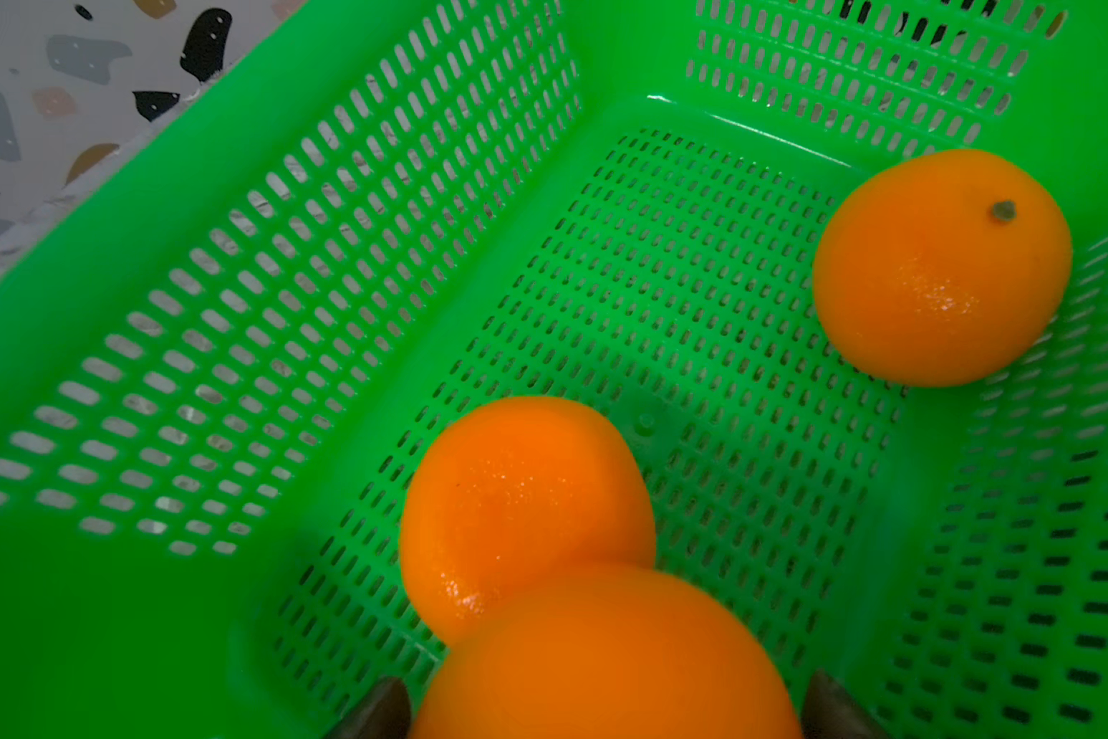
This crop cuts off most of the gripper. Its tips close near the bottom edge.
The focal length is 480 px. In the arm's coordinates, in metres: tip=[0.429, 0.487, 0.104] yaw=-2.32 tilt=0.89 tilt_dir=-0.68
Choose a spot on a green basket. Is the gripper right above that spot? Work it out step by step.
Green basket: pixel (470, 201)
Spot straight below the gripper: (609, 702)
Offset right in the picture ≈ -0.062 m
Offset up in the picture ≈ 0.171 m
Picture right, in the arm's axes = (cos(yaw), sin(yaw)) = (cos(-2.32), sin(-2.32)) = (-0.681, -0.732)
Picture up, in the arm's axes = (-sin(yaw), cos(yaw)) = (0.732, -0.681)
Move = offset right × picture right + offset up × picture up = -0.062 × (-0.681, -0.732) + 0.171 × (0.732, -0.681) = (0.167, -0.071) m
Goal = tip + move = (0.429, 0.487) + (0.167, -0.071) = (0.596, 0.416) m
Length of the move = √(0.167² + (-0.071)²) = 0.181 m
Lined up (within 0.02 m)? 0.181 ≥ 0.02, so no
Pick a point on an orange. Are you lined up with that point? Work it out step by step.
Orange: pixel (947, 252)
Spot straight below the gripper: (609, 702)
Offset right in the picture ≈ 0.100 m
Offset up in the picture ≈ 0.112 m
Picture right, in the arm's axes = (cos(yaw), sin(yaw)) = (cos(-2.32), sin(-2.32)) = (-0.681, -0.732)
Picture up, in the arm's axes = (-sin(yaw), cos(yaw)) = (0.732, -0.681)
Move = offset right × picture right + offset up × picture up = 0.100 × (-0.681, -0.732) + 0.112 × (0.732, -0.681) = (0.014, -0.149) m
Goal = tip + move = (0.429, 0.487) + (0.014, -0.149) = (0.443, 0.338) m
Length of the move = √(0.014² + (-0.149)²) = 0.150 m
Lined up (within 0.02 m)? 0.150 ≥ 0.02, so no
